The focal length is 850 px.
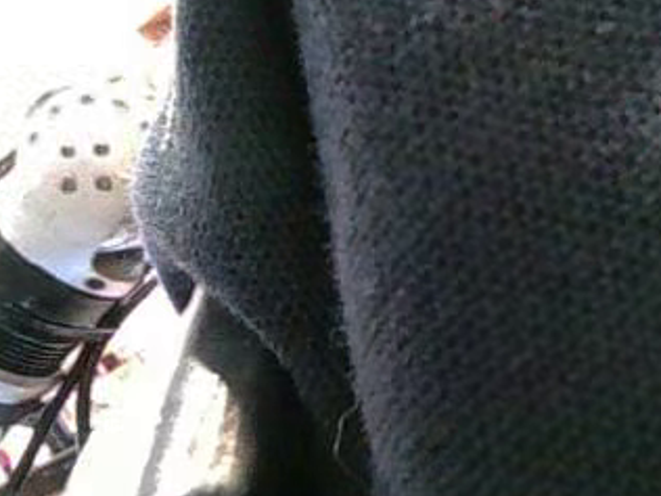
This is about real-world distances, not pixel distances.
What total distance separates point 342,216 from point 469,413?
0.016 m

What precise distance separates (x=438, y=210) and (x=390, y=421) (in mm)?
15

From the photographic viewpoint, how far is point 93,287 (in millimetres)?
302

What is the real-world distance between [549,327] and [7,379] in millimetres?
294

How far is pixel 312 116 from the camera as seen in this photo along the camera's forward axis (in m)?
0.062

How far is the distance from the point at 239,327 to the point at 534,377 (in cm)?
2.7

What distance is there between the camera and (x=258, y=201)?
6.5cm

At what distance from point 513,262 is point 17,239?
0.865 ft

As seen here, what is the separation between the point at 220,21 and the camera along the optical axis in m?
0.064

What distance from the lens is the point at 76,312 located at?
31.0cm

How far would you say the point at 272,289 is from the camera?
0.213ft

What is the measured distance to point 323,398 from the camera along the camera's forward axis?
0.065 meters

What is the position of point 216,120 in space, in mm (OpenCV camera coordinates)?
(-8, -9, 65)

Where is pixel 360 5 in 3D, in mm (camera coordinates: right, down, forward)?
(2, -16, 57)

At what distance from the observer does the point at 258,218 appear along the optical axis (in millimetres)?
65

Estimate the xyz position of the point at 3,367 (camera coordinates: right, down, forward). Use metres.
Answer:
(-0.111, 0.041, 0.316)

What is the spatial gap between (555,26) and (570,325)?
0.020 m

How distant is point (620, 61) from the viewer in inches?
2.14
